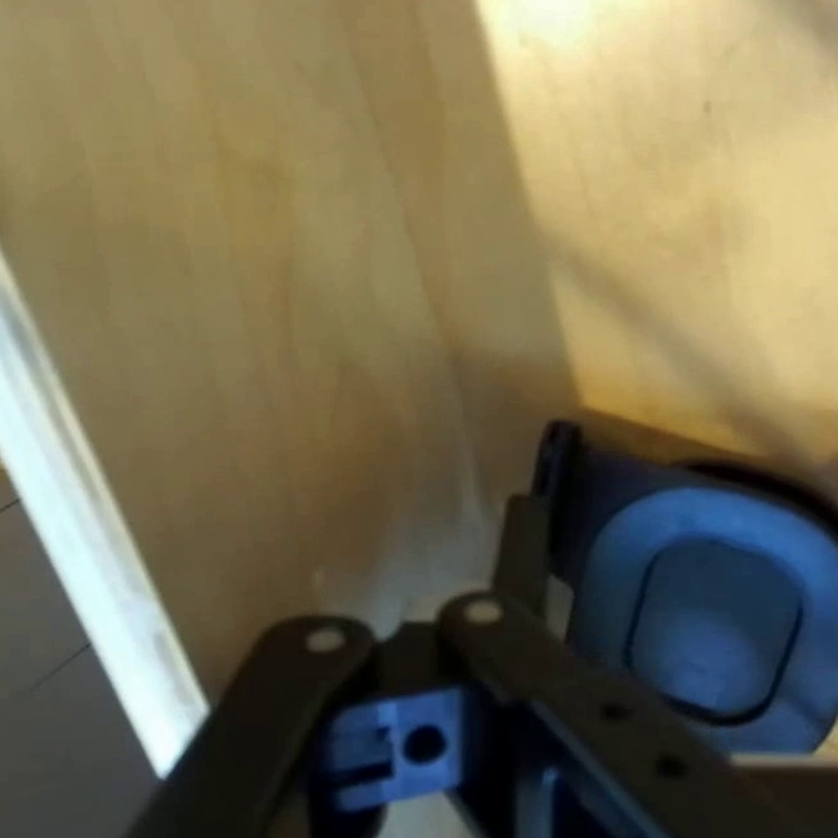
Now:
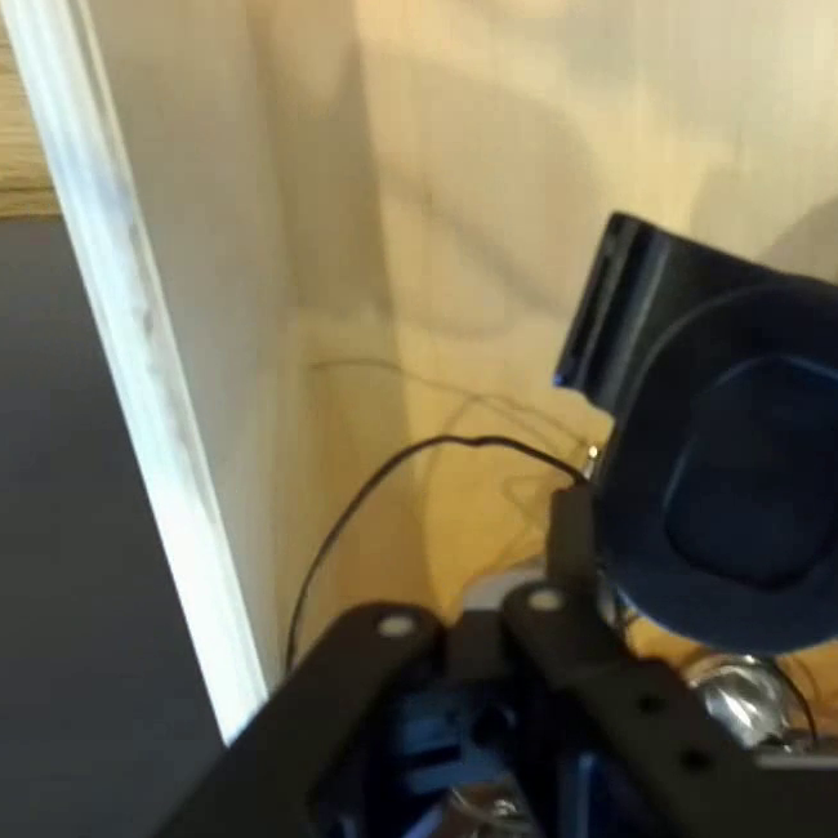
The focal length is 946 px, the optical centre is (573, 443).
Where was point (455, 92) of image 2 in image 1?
[682, 340]
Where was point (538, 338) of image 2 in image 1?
hidden
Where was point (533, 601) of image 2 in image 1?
on the gripper
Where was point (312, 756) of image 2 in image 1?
on the gripper
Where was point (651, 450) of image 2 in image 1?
moved
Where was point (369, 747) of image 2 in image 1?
on the gripper
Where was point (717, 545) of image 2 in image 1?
moved
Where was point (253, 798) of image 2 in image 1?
on the gripper
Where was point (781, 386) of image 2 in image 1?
moved
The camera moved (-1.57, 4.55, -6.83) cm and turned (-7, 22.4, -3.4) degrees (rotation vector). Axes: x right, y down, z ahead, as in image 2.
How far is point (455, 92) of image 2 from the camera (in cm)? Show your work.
Match in image 1: (682, 340)
Lens distortion: small
With the camera's turn undone = (682, 340) rotated by (7, -22.4, 3.4) degrees = (313, 210)
Parallax in x = 313 - 455 = -142 px
Pixels from centre = 313 - 573 = -260 px
Depth = (focal length × move right - pixels from centre × move ahead) / parallax = (946 × (-1.57) - (-260) × (-6.83)) / (-142) = (-1485.22 - 1775.8) / (-142) = -3261.02 / (-142) = 23.0 cm
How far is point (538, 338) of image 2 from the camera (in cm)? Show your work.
Match in image 1: hidden, so can't triangulate
Depth by eye ≈ 26.2 cm
